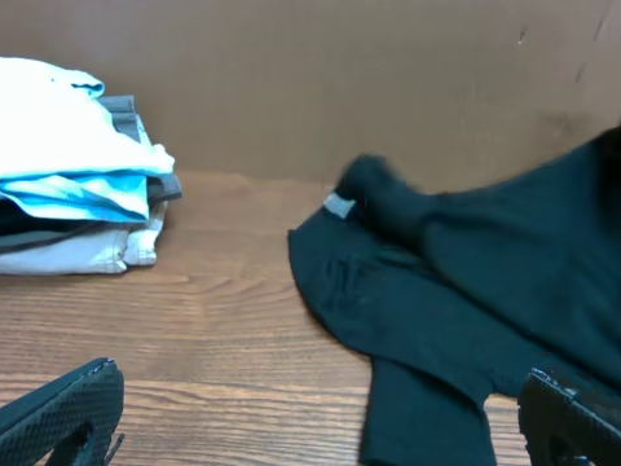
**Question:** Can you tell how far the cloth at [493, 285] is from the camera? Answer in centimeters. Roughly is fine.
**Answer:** Estimated at 40 cm.

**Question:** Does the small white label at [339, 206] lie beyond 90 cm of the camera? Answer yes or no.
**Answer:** No

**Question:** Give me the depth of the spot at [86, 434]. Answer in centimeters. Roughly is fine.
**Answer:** Its depth is about 8 cm.

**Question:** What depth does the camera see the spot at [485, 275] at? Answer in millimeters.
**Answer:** 409 mm.

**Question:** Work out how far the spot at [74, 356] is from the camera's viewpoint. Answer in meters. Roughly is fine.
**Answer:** Around 0.30 m.

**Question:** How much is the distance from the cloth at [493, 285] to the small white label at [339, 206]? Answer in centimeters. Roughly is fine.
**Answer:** Approximately 19 cm.

